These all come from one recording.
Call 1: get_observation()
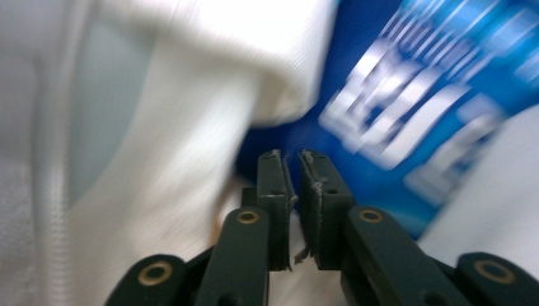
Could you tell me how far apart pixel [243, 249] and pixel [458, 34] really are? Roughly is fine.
0.11 meters
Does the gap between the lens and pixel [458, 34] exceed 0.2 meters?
No
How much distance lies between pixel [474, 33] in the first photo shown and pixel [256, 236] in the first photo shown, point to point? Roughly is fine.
0.11 meters
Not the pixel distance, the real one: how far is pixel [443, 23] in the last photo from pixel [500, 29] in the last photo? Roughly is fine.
0.02 meters
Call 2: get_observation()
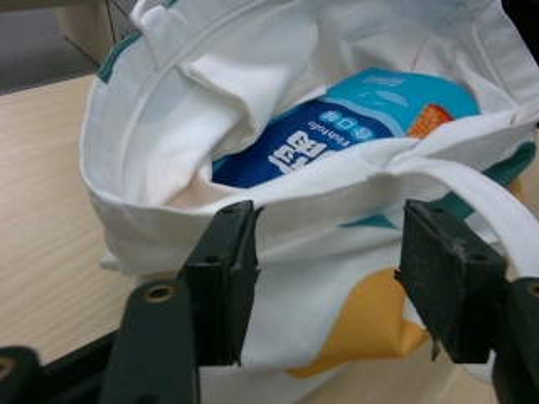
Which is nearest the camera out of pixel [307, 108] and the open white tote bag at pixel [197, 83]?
The open white tote bag at pixel [197, 83]
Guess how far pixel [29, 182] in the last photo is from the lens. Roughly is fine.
0.32 meters
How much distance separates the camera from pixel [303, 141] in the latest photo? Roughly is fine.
0.26 meters
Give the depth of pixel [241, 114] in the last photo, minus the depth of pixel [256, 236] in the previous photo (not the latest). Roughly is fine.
0.19 meters
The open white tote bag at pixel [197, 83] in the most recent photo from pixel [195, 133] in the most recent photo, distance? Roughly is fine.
0.04 meters
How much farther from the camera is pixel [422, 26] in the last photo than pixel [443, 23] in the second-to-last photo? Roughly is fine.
0.21 meters
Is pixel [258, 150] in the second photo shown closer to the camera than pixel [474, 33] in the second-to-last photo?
No
